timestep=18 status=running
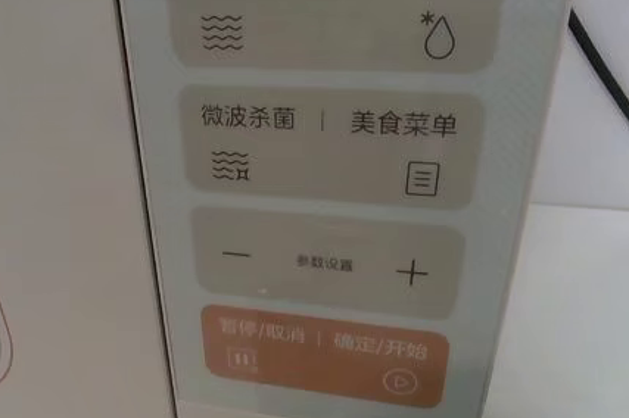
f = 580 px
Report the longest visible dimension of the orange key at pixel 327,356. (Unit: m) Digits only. 0.058
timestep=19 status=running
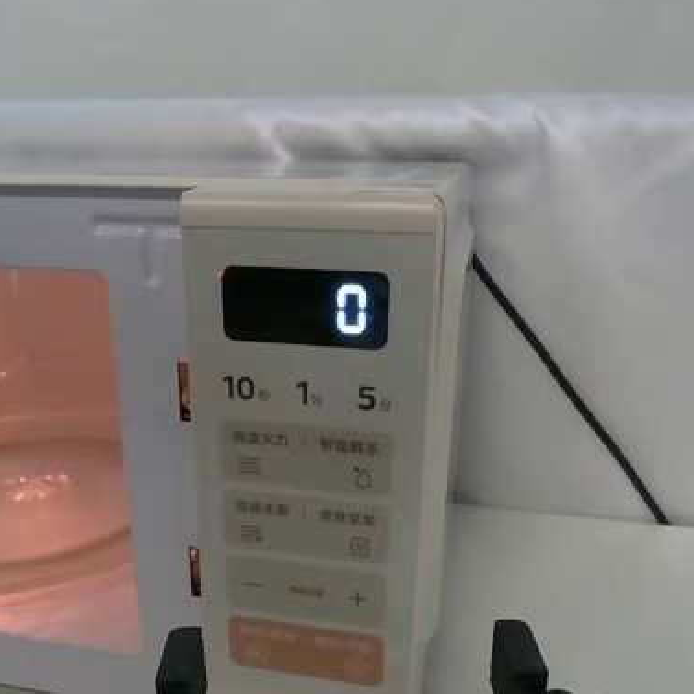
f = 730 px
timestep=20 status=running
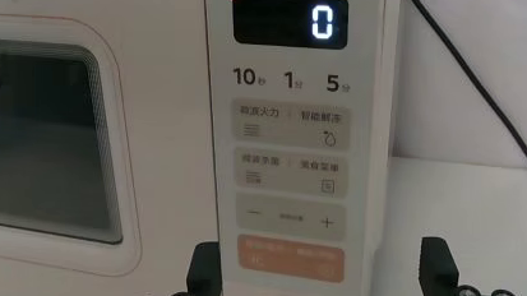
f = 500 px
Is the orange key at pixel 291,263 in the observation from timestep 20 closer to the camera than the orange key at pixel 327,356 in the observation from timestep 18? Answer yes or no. No
